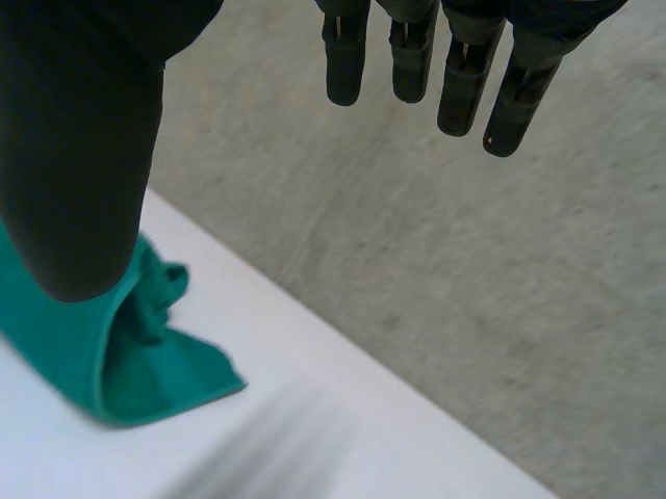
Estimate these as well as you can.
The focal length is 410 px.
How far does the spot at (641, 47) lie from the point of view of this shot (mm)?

533

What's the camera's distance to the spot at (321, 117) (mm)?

701

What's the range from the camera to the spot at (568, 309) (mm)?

589

